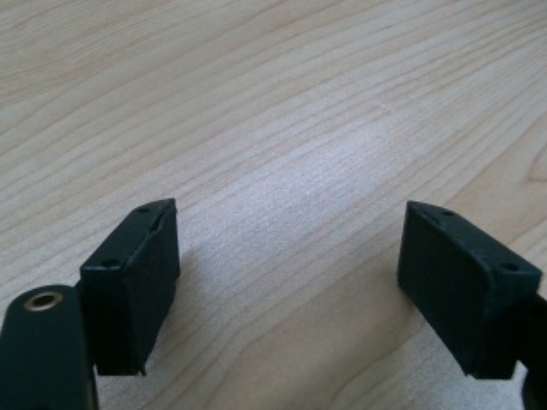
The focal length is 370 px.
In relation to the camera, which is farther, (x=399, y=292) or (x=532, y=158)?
(x=532, y=158)

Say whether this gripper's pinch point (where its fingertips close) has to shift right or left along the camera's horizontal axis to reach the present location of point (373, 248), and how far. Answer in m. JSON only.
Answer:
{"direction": "right", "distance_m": 0.026}

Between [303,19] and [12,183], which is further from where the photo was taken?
[303,19]

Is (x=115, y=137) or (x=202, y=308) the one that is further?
(x=115, y=137)

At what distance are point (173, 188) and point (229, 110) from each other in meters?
0.038

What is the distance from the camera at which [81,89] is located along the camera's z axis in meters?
0.137

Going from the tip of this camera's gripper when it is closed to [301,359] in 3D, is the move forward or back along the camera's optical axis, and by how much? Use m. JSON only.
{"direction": "back", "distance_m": 0.020}

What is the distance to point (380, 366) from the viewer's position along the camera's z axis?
0.094m

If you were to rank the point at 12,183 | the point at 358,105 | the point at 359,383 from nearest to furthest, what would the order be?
1. the point at 359,383
2. the point at 12,183
3. the point at 358,105

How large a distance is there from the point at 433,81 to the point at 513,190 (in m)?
0.052

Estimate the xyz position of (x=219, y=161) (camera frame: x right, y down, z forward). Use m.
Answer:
(-0.018, -0.015, 0.123)

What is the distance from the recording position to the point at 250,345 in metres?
0.095

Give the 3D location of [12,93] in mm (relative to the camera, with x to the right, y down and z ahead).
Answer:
(-99, -43, 135)

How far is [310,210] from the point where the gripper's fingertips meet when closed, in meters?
0.010

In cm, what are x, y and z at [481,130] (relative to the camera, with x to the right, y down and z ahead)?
(7.4, -2.6, 13.5)

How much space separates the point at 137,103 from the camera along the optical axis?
0.135 metres

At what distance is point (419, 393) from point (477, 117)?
0.325 feet

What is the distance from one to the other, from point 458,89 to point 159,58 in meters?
0.118

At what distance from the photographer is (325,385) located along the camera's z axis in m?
0.091

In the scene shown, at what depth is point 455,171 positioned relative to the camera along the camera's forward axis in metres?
0.126

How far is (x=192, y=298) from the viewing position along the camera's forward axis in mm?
100

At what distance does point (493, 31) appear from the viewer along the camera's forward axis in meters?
0.164

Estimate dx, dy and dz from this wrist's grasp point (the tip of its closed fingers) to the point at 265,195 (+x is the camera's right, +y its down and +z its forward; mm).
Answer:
(-6, -11, 4)

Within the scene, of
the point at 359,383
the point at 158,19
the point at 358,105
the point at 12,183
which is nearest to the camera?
the point at 359,383

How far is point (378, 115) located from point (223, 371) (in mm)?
101

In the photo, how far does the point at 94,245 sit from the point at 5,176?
42mm

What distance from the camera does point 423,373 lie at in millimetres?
94
